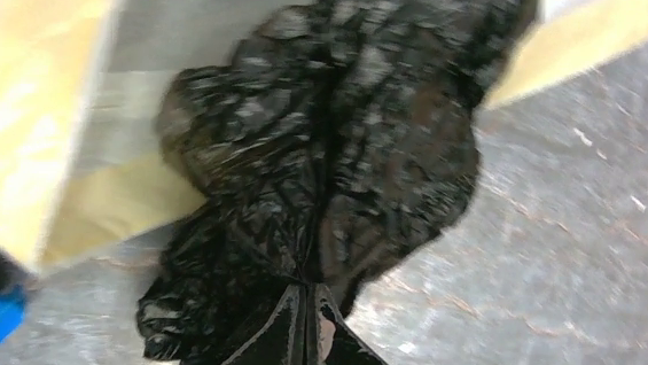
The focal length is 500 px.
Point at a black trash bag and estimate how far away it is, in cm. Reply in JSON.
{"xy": [317, 133], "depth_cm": 14.2}
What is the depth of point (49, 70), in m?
0.10
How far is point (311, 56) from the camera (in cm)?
14.3
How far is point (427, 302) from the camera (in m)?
0.23
